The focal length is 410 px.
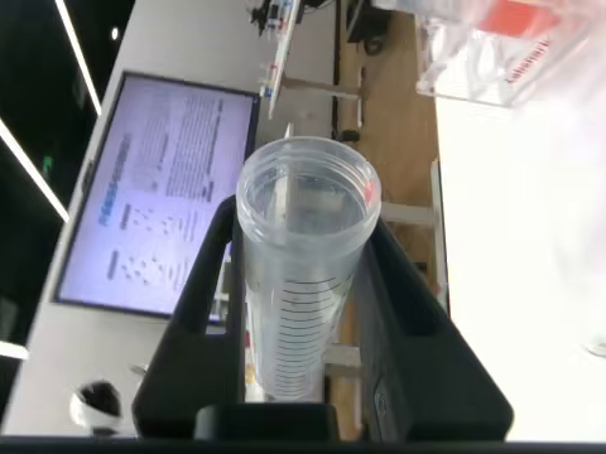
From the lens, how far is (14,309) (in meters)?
4.069

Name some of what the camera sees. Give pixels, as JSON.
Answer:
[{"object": "emptied tube", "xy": [299, 259]}]

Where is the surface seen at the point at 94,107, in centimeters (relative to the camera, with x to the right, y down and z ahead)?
(-277.1, -158.6, 511.8)

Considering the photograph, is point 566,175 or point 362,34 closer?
point 566,175

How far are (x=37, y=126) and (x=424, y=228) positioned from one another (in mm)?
4498

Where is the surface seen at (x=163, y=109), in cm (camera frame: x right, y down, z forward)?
(-108.5, -91.8, 306.3)

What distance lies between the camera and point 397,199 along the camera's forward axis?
7.523 feet

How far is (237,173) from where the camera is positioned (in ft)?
9.962

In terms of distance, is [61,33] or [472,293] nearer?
[472,293]

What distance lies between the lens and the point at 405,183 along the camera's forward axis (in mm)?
2212

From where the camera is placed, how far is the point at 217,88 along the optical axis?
323.3 cm

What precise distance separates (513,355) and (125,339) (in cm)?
294.9

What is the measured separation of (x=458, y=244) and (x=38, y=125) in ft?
17.272

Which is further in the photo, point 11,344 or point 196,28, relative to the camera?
point 11,344

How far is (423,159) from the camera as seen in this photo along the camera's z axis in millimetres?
2051

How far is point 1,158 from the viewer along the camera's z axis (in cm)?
388.1

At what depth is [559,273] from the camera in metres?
0.250

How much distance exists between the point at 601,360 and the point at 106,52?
6.346m
